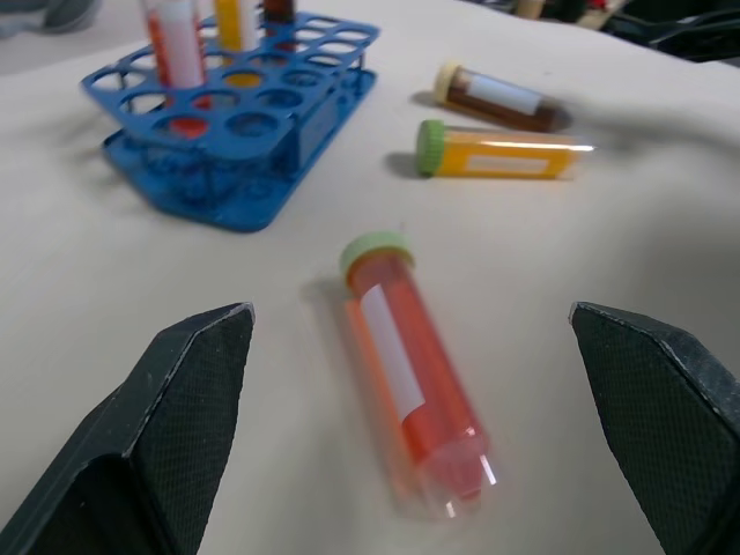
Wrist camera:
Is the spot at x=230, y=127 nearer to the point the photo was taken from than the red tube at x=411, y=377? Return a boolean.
False

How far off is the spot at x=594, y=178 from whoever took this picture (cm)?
The spot at x=594, y=178 sits about 31.2 cm away.

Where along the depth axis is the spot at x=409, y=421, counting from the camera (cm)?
That's 14.8 cm.

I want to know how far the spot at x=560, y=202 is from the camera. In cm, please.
Its depth is about 28.7 cm.

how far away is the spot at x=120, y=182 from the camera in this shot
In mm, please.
The spot at x=120, y=182 sits about 270 mm away.

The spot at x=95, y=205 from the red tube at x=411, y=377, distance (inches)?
It's about 8.2 in.

